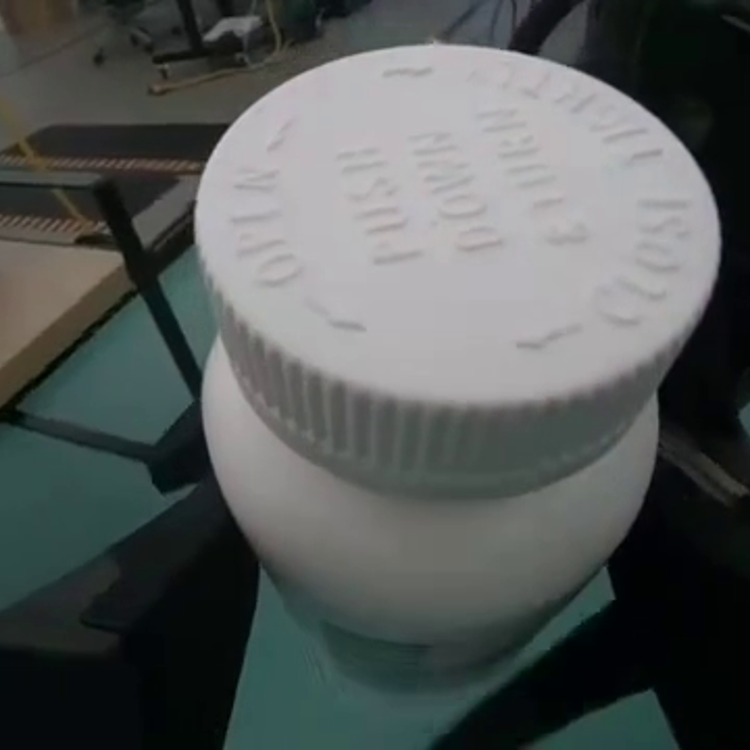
**Tell me the width of the white cap at (457, 217) in the real world.**
0.04 m.

**How far is the white cap at (457, 217) from where the picture was taken?
(1) 0.06 m
(2) 0.10 m**
(1)

